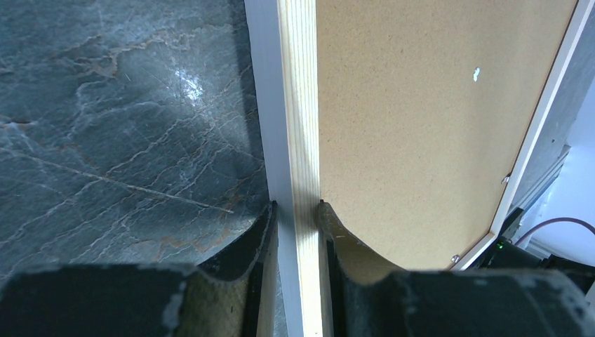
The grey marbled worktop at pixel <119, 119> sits 9 centimetres from the camera.
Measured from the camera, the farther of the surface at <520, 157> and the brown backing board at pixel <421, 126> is the surface at <520, 157>.
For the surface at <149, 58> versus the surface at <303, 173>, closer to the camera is the surface at <149, 58>.
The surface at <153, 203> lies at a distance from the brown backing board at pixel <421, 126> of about 17 centimetres.
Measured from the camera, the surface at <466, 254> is 39 centimetres away.
